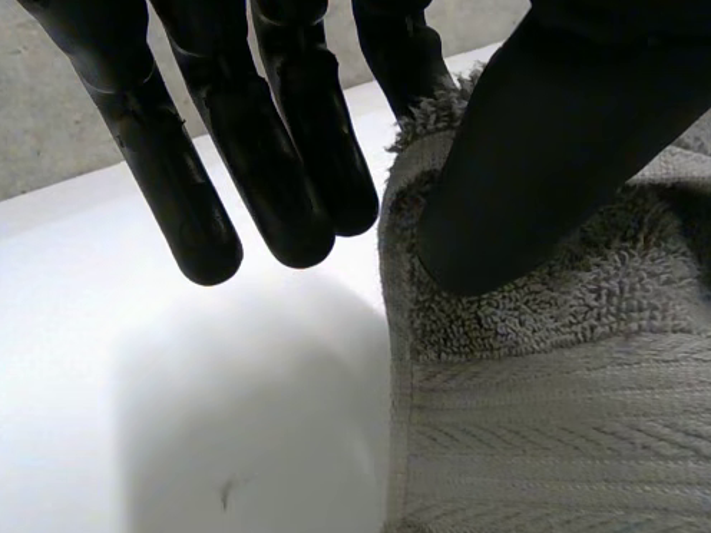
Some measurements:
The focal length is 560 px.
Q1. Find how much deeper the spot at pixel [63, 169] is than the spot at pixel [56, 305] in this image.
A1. approx. 272mm

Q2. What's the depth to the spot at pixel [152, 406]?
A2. approx. 202mm

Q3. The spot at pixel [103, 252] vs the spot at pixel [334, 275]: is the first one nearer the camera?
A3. no

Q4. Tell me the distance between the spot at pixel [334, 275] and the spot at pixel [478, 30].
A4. approx. 591mm

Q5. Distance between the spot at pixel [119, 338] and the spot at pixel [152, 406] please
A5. approx. 60mm

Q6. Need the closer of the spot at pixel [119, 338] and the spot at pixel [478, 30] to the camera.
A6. the spot at pixel [119, 338]

